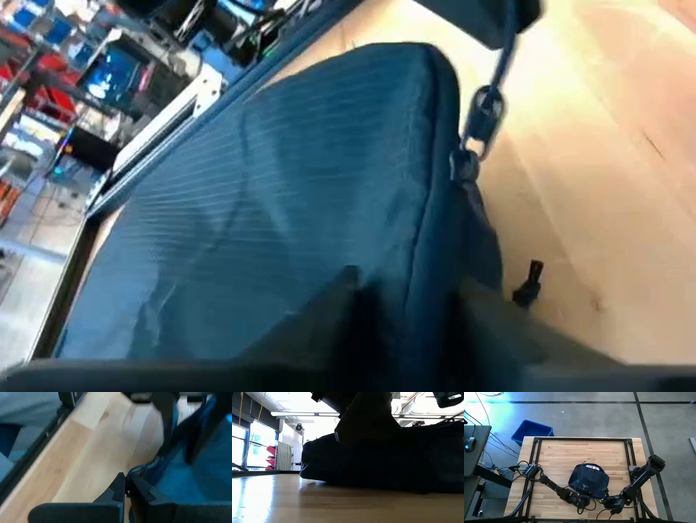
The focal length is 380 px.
the backpack at (270, 202) forward separation from the jaw tips along the approach axis - 90 mm.
lateral move to align with the backpack at (270, 202) - 60 mm left.
